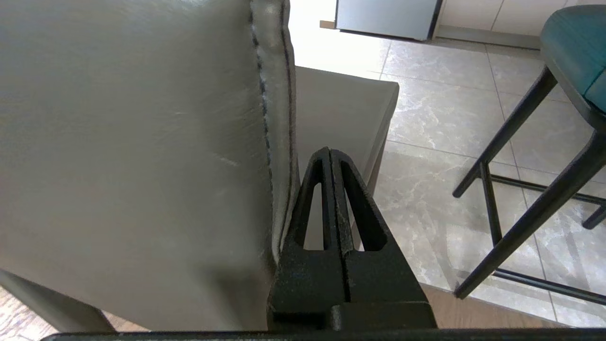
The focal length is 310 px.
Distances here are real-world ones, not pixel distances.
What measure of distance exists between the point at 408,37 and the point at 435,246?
167.7 cm

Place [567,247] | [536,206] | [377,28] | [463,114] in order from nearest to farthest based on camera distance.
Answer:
[536,206] → [567,247] → [463,114] → [377,28]

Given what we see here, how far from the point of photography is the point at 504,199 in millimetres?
1080

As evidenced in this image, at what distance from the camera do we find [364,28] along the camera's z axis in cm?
212.9

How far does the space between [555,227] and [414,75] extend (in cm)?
106.1

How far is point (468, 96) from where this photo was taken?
5.190 feet

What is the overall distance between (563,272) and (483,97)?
988 mm

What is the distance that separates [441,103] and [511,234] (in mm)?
1011

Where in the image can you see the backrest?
(141, 141)

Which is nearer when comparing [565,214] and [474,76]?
[565,214]

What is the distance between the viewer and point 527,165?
1213mm

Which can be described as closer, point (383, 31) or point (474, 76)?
point (474, 76)

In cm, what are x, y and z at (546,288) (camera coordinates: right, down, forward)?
(57.0, 28.0, 71.1)

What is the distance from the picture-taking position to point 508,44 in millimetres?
2027

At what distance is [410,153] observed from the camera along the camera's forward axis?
1251 millimetres

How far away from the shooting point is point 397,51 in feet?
6.451

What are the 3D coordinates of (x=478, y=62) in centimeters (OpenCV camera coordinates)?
(107.4, -66.2, 186.6)

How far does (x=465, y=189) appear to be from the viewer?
1038 millimetres
